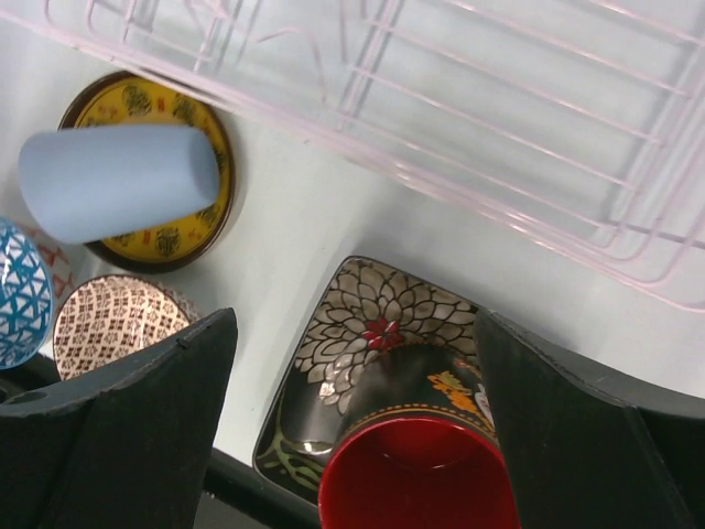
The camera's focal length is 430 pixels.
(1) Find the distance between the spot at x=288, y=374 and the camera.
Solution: 31.3 centimeters from the camera.
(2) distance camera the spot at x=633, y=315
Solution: Approximately 29.4 centimeters.
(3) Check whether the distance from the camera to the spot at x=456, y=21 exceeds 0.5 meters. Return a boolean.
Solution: false
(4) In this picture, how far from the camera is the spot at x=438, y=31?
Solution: Approximately 29.0 centimeters.
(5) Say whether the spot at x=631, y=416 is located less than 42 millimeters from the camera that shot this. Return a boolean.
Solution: false
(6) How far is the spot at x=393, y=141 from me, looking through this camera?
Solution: 30.5 centimeters or so.
